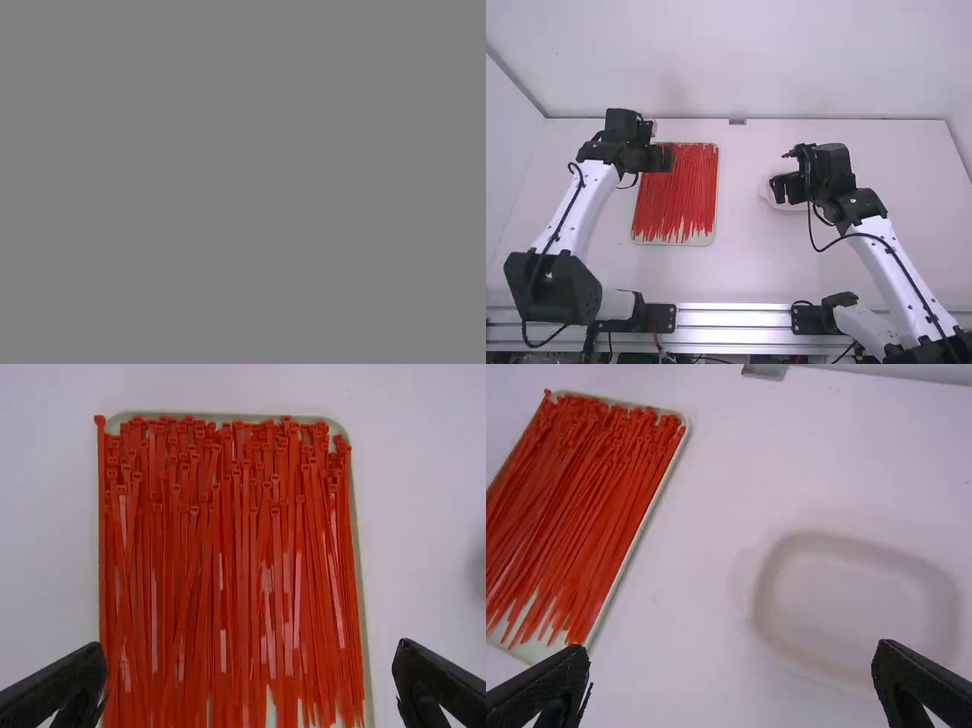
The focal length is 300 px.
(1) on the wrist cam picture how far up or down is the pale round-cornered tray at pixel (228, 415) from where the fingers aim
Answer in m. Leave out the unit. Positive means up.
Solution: 0.062
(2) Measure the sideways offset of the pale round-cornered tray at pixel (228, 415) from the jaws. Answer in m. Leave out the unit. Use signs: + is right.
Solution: -0.023
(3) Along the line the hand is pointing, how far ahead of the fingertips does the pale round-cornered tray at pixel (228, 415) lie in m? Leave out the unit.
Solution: 0.271
